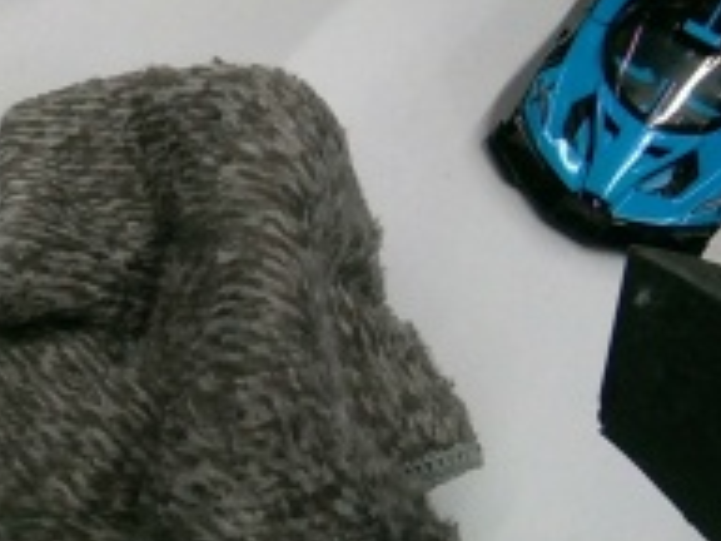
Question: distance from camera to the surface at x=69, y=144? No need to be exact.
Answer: Roughly 159 mm from the viewpoint.

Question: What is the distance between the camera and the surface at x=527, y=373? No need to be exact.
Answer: Roughly 226 mm.

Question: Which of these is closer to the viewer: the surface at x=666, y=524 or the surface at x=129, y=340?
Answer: It's the surface at x=129, y=340.

